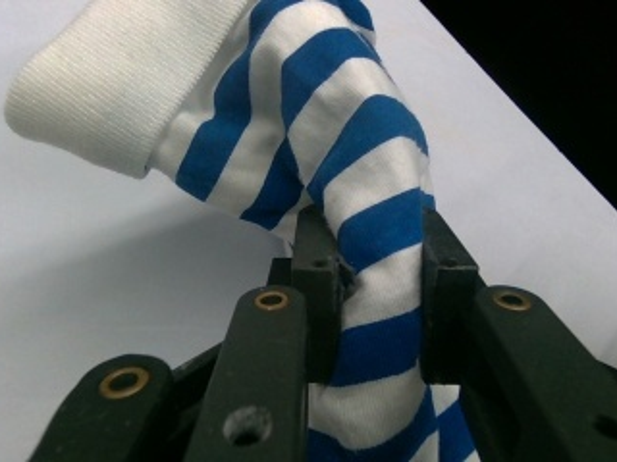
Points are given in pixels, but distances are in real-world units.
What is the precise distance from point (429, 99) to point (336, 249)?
0.893 ft

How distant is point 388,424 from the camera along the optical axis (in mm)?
81

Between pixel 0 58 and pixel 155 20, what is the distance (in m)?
0.150

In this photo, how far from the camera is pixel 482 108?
1.135ft

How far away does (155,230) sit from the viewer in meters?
0.184

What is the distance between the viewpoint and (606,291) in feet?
0.943

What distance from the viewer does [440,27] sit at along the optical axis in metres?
0.388

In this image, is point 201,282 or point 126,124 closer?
point 126,124

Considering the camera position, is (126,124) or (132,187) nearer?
(126,124)

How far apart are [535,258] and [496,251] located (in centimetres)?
3.4

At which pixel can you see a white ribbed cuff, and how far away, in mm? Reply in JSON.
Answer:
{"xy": [97, 91], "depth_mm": 95}

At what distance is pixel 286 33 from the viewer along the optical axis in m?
0.091

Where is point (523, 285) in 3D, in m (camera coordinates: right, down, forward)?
(0.135, 0.034, 0.258)

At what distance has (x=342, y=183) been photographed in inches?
3.43

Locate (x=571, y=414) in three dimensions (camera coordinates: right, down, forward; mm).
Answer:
(32, 22, 50)

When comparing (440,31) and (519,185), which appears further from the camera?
(440,31)

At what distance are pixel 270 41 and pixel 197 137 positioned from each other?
0.028 meters

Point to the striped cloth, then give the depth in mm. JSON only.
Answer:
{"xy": [376, 280], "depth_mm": 82}

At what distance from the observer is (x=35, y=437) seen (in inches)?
5.28
